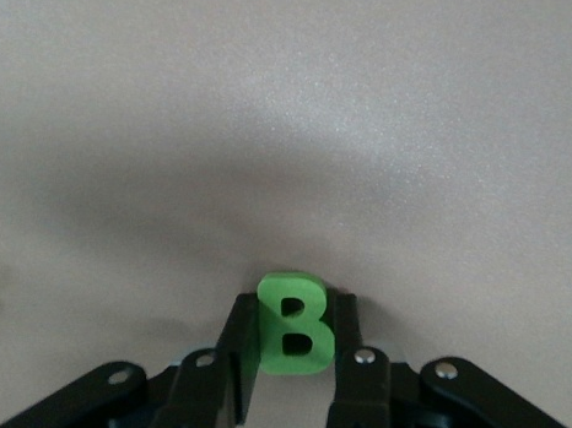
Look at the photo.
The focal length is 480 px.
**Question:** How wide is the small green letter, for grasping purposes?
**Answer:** approximately 2 centimetres

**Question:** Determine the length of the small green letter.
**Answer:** approximately 3 centimetres

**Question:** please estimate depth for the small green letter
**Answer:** approximately 15 centimetres

